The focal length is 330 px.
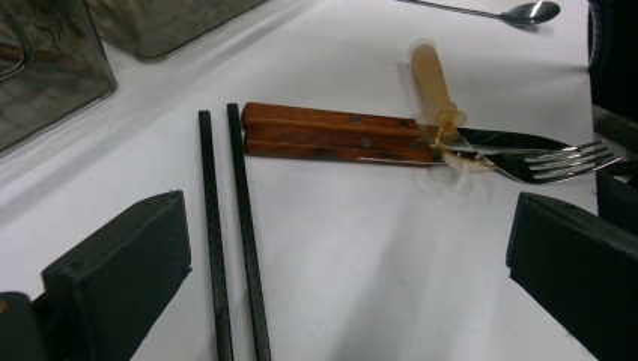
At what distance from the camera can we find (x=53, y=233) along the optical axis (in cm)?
12.8

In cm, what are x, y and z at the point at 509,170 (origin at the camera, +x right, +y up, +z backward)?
(10.8, 0.6, -18.4)

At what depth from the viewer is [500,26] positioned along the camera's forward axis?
0.315 meters

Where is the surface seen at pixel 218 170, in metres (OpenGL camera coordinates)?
(-0.049, 0.005, -0.158)

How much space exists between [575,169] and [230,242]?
0.643ft

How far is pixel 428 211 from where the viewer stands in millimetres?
164

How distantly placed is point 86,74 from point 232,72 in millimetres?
77

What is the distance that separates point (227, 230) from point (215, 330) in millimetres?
41

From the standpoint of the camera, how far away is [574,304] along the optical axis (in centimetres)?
6.7

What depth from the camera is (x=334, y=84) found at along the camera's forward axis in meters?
0.215

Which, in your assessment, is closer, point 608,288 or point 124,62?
point 608,288

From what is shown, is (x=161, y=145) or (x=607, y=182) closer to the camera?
(x=161, y=145)

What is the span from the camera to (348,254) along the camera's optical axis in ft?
0.467

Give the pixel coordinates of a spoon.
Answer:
(527, 12)

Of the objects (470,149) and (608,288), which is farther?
(470,149)

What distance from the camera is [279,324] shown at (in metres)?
0.120

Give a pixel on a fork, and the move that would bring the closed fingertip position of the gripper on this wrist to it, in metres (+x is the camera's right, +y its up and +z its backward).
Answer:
[565,161], offset (0.135, 0.019, -0.077)

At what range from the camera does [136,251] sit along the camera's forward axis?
65mm

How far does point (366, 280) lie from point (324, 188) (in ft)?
0.160
